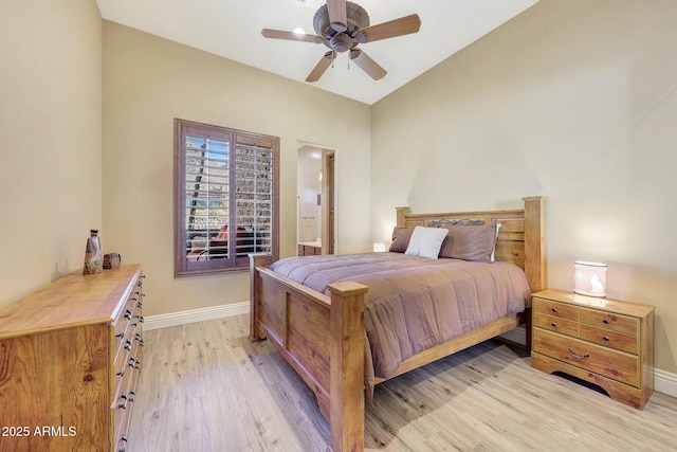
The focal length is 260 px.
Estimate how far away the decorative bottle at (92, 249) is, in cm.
179.9
